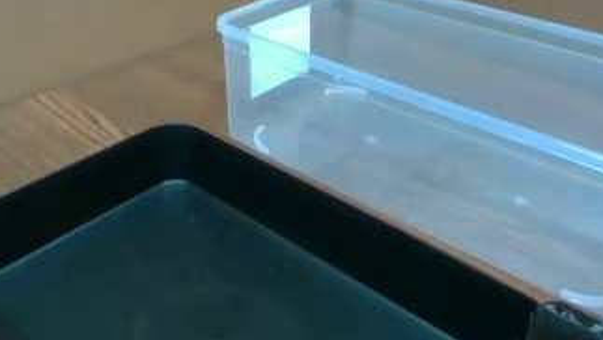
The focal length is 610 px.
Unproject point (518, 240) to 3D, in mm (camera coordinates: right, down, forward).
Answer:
(121, 39, 361)

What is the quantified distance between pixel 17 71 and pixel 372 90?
32.3cm

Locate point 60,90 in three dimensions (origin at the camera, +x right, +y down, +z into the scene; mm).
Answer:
(-222, -72, 535)

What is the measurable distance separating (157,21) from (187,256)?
0.318m

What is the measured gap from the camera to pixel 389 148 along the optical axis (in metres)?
0.381

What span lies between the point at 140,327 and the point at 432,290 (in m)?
0.153

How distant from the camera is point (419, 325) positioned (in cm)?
33.8

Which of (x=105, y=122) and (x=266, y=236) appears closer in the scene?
(x=266, y=236)

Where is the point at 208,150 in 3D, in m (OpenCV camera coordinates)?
(-0.063, -0.013, 0.402)

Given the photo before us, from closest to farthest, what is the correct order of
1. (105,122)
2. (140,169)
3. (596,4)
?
(140,169), (105,122), (596,4)

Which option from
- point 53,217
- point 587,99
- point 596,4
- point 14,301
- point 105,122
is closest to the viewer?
point 14,301

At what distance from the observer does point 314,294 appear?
35.0cm

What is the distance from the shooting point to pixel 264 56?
15.95 inches

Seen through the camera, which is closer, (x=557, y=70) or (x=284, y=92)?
(x=284, y=92)

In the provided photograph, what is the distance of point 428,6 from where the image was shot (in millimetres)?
507

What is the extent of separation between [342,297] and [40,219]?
183mm

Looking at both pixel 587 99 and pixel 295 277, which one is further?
pixel 587 99

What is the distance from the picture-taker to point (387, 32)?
53.7 cm

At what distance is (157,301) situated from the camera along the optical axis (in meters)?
0.335

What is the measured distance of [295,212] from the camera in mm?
370

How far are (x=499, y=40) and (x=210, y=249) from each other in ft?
0.921

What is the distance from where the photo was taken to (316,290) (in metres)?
0.351

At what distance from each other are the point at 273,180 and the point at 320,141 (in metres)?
0.057
